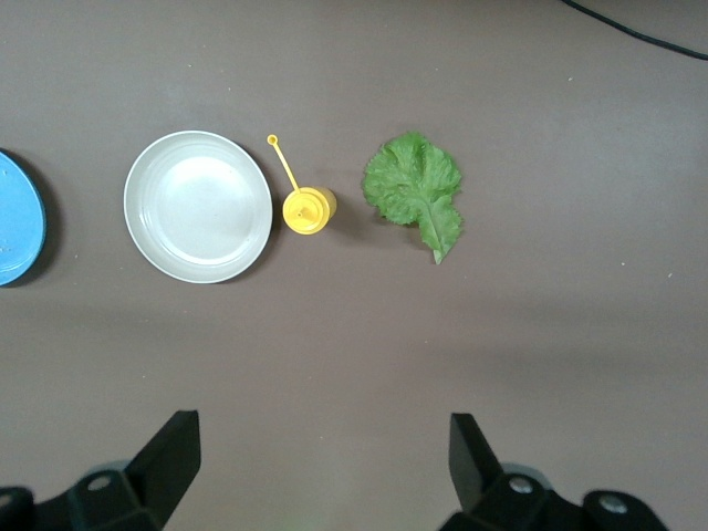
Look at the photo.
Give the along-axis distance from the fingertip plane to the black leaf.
Not in the image
